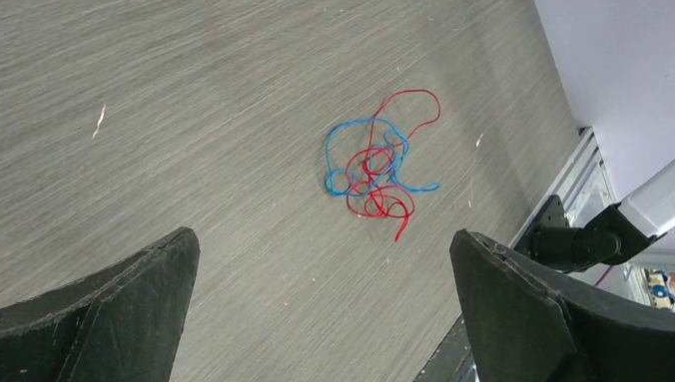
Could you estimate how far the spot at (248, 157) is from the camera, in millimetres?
360 millimetres

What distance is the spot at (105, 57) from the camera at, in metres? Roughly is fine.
0.30 metres

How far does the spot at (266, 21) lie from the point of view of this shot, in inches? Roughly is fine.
15 inches

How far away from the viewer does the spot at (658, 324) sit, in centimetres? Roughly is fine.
6 centimetres

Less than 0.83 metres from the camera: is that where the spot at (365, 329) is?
yes

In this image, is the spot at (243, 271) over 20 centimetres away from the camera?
yes

